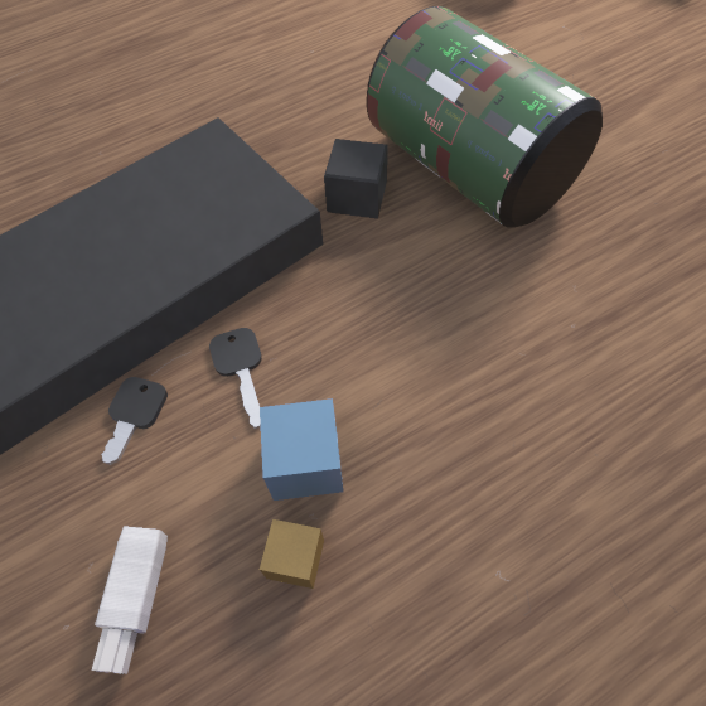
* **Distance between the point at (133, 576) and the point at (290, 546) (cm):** 6.4
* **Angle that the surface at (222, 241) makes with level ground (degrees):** 0
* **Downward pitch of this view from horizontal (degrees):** 60
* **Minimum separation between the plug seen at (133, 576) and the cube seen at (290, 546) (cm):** 4.5
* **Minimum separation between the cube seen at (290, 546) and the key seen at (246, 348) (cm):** 5.0
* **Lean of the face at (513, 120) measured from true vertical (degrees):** 57
